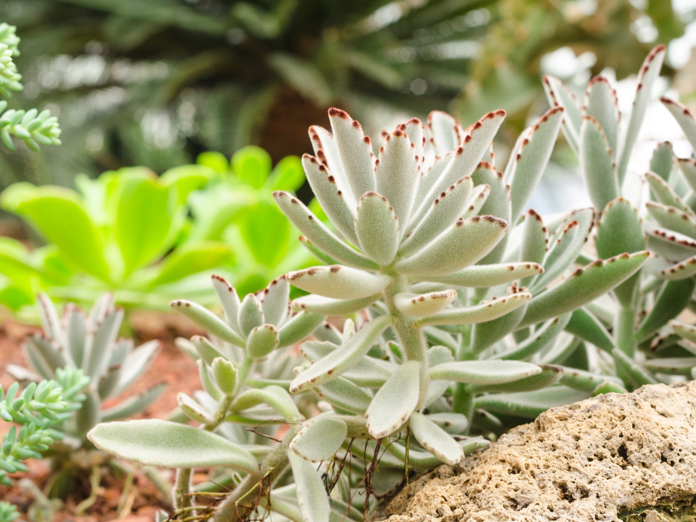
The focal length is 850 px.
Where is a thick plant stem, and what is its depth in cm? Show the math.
Location: (409, 335)
Edges: (393, 275), (423, 406)
Size in pixels = sqrt((423 - 393)^2 + (406 - 275)^2) = 134 px
Physical size: about 4.8 cm
Depth = focal length * physical size / size in pixels = 850 * 4.8 / 134 = 30.4 cm
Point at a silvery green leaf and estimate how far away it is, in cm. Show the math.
Location: (171, 445)
Edges: (88, 433), (255, 459)
Size in pixels = sqrt((255 - 88)^2 + (459 - 433)^2) = 169 px
Physical size: about 6.0 cm
Depth = focal length * physical size / size in pixels = 850 * 6.0 / 169 = 30.2 cm
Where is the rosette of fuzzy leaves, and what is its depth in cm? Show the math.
Location: (92, 361)
Edges: (42, 295), (126, 418)
Size in pixels = sqrt((126 - 42)^2 + (418 - 295)^2) = 149 px
Physical size: about 7.5 cm
Depth = focal length * physical size / size in pixels = 850 * 7.5 / 149 = 42.8 cm
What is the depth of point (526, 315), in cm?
33.2
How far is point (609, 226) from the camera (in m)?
0.355
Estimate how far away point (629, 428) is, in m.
0.307
